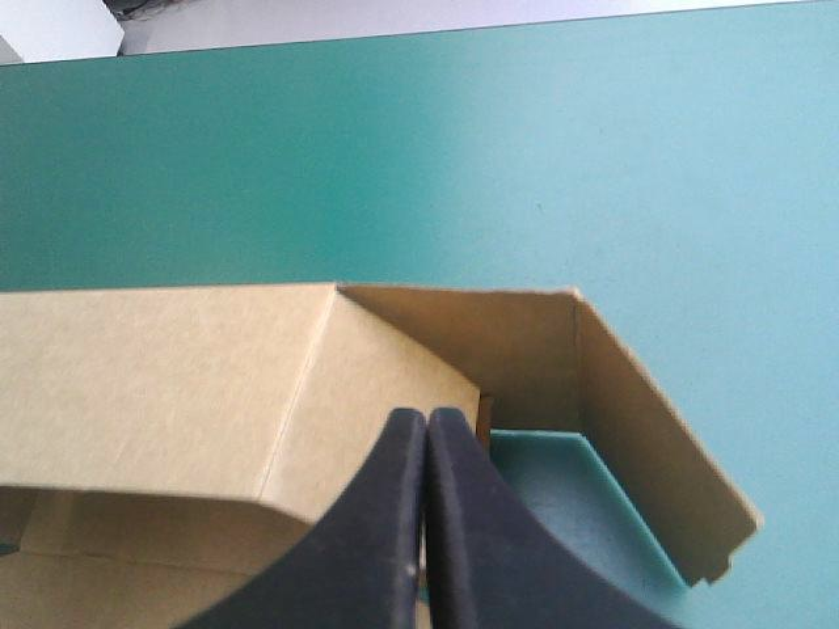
Gripper needs to go left or right to reach the box at (188, 425)?
Answer:
left
From the fingertips, how far forward (along the gripper axis) is the box at (188, 425)? Give it in centimeters.
Answer:
13.4
